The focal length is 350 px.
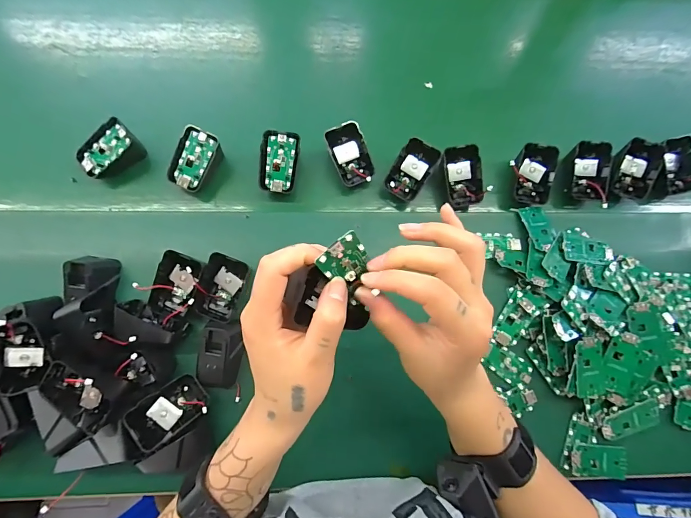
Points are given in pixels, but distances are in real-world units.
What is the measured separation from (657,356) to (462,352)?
29.5 cm

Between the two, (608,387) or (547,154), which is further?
(547,154)

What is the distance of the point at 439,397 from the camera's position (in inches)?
10.69

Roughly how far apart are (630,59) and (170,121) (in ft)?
2.166

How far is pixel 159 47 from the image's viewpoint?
1.545 feet

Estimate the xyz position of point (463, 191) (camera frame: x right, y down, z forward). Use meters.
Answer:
(0.144, -0.082, 0.431)

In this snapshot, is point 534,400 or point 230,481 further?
point 534,400

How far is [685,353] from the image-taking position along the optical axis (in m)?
0.396

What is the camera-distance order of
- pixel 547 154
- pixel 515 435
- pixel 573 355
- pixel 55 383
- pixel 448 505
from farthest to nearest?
pixel 547 154
pixel 573 355
pixel 55 383
pixel 515 435
pixel 448 505

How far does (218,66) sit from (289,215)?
0.789 feet

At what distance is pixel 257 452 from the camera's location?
9.77 inches

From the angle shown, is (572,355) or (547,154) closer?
(572,355)

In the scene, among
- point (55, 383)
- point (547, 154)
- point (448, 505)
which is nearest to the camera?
point (448, 505)

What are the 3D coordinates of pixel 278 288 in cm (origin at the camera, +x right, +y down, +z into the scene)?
(-4.2, 1.8, 22.2)

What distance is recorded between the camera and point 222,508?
0.259 meters

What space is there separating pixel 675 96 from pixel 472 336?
23.29 inches

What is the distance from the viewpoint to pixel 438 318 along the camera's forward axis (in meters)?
0.213

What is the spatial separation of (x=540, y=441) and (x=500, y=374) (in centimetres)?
8.2

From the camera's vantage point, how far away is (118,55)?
465 millimetres

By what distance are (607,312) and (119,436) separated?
514 millimetres

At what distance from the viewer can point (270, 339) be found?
0.225m

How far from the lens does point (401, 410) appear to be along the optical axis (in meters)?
0.384

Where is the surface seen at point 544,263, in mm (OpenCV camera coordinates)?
(221, 5, 394)
